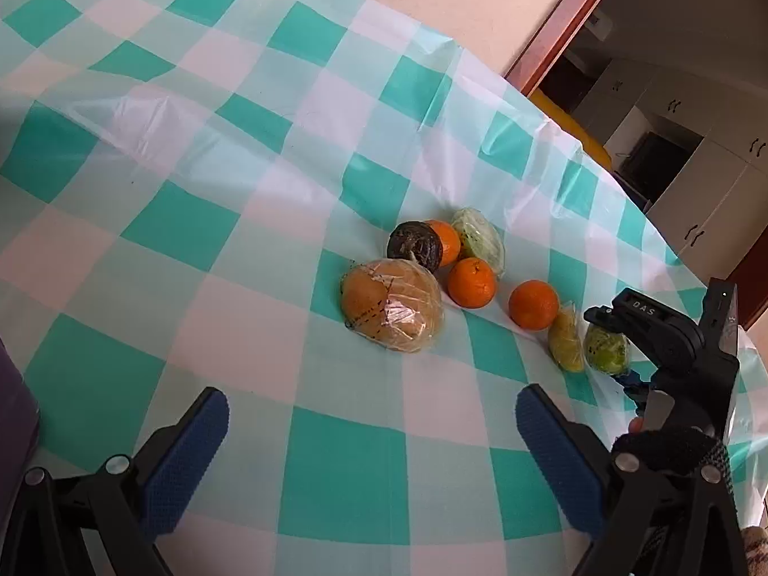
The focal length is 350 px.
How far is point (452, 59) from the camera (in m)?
0.28
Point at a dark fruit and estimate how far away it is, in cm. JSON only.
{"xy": [414, 242], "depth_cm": 23.2}
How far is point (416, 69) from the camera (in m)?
0.28
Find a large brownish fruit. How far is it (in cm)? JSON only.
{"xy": [389, 299], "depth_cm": 18.3}
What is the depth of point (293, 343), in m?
0.17
